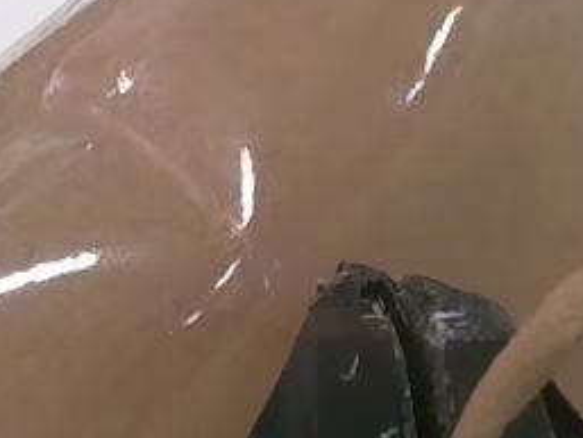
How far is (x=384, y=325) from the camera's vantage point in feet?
0.26

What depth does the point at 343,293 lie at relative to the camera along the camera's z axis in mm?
87

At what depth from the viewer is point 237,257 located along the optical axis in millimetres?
107

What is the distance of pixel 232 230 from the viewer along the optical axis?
0.358ft

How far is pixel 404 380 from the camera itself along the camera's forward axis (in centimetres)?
7.1

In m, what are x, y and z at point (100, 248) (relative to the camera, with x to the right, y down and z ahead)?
(-0.023, 0.004, 0.108)

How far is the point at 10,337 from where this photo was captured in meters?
0.10

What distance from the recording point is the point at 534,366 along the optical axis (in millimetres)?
71

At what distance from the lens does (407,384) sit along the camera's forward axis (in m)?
0.07

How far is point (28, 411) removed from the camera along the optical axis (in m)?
0.10
